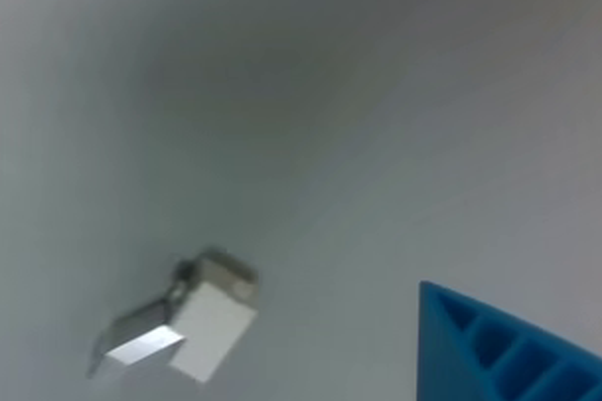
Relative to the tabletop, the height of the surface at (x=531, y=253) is 0.0 cm.
